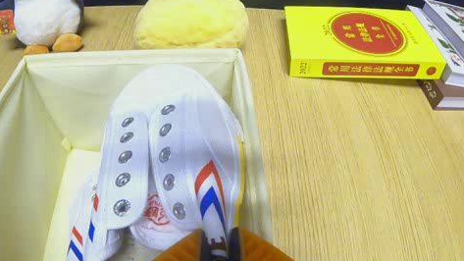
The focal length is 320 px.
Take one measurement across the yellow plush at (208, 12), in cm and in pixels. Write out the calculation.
Real span ~ 14.9 cm
Endpoints: (139, 14), (246, 12)
Apparent span = sqrt((246 - 139)**2 + (14 - 12)**2) = 107 px
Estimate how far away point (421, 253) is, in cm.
26.4
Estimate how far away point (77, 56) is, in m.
0.262
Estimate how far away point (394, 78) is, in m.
0.454
